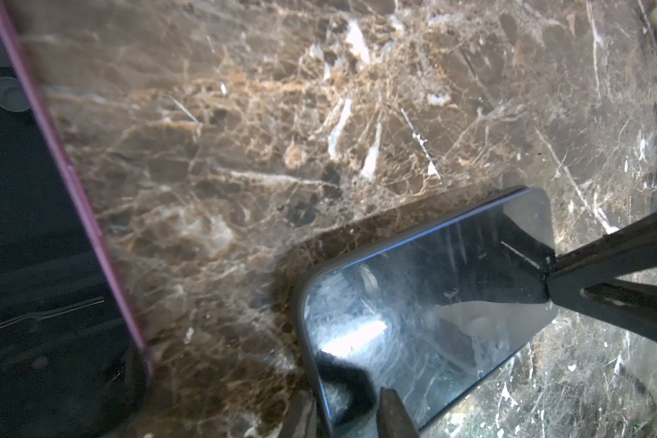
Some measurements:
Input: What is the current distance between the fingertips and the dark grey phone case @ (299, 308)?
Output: 37 millimetres
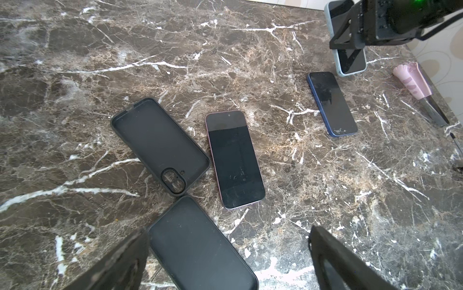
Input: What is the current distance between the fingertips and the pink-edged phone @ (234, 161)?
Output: 167 millimetres
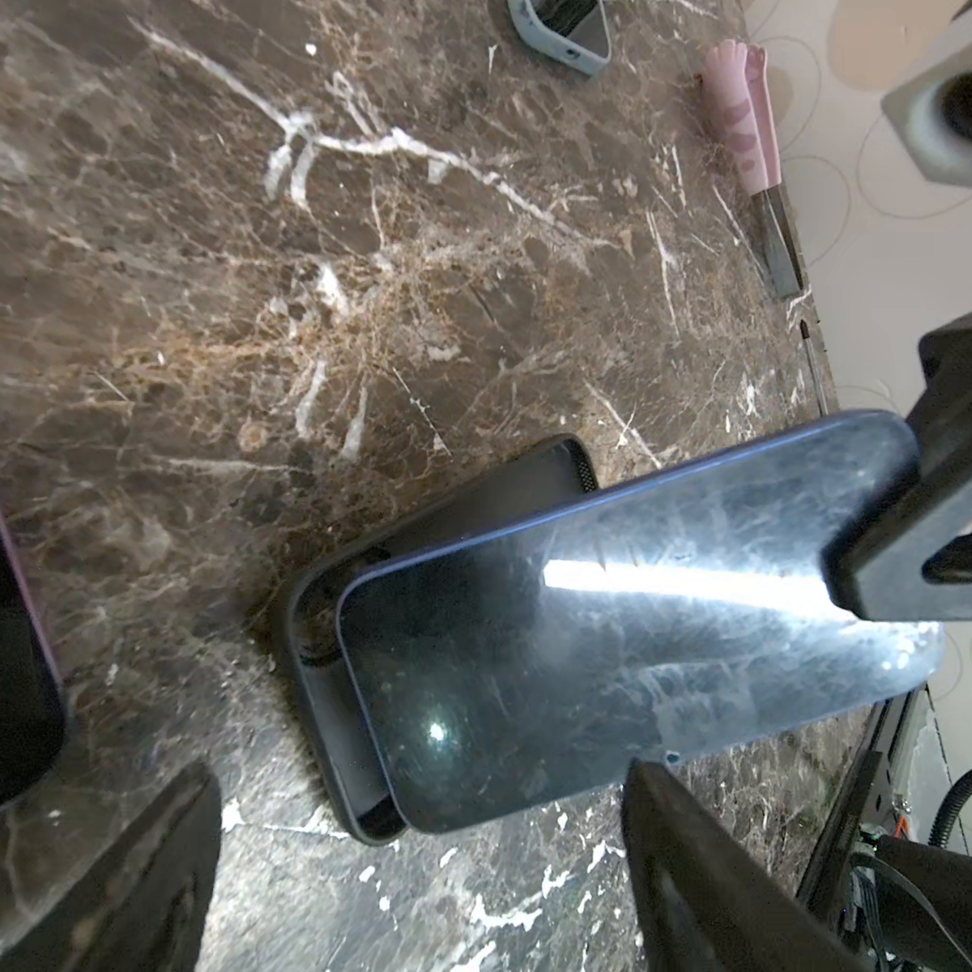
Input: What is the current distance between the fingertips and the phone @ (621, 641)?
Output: 66 millimetres
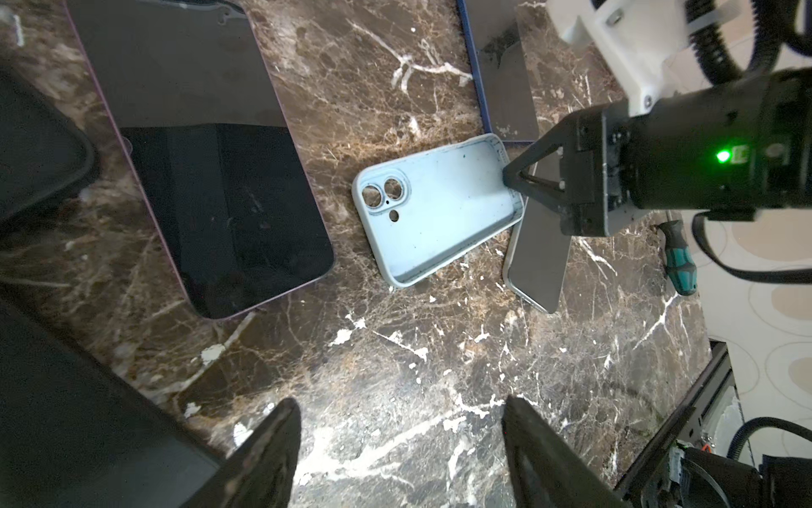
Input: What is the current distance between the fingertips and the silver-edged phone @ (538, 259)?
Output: 208 millimetres
